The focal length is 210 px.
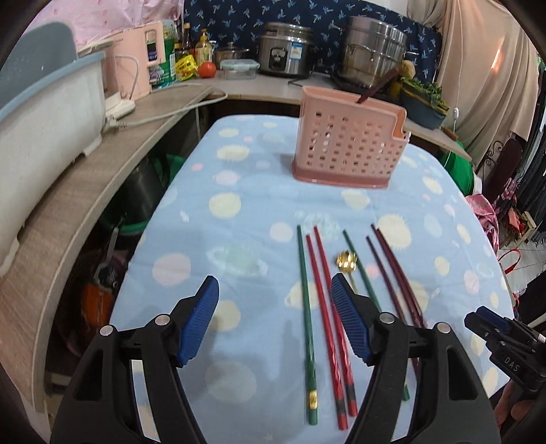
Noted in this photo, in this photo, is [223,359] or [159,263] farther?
[159,263]

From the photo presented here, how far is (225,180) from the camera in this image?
1.084ft

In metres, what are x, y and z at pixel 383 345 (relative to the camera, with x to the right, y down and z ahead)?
(0.040, 0.046, 0.060)

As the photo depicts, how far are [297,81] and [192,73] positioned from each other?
44.4cm

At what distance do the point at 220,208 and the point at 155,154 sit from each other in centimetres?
39.2

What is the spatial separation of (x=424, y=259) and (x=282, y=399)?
26.9 centimetres

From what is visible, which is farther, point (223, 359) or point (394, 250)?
point (394, 250)

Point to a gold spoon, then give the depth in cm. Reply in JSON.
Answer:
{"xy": [346, 261], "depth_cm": 23.9}

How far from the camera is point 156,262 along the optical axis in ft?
0.74

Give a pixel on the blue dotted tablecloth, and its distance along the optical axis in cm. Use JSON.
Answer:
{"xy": [246, 178], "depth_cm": 33.8}

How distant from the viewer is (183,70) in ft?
2.20

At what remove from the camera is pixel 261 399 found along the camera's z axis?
0.14 meters

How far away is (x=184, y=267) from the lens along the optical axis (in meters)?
0.23

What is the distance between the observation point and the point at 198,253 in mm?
241

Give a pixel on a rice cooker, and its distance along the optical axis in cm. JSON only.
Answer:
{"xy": [285, 51], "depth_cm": 63.9}

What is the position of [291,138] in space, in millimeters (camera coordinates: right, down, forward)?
(40, -186, 444)

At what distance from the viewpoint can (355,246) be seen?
26.5cm

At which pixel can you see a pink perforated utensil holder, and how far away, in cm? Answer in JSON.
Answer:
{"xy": [347, 140], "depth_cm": 28.1}

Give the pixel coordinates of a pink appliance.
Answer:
(136,57)

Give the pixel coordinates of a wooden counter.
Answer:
[85, 191]

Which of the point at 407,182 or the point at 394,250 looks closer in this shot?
the point at 394,250

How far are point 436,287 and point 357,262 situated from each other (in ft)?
0.45

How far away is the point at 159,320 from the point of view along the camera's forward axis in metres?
0.07
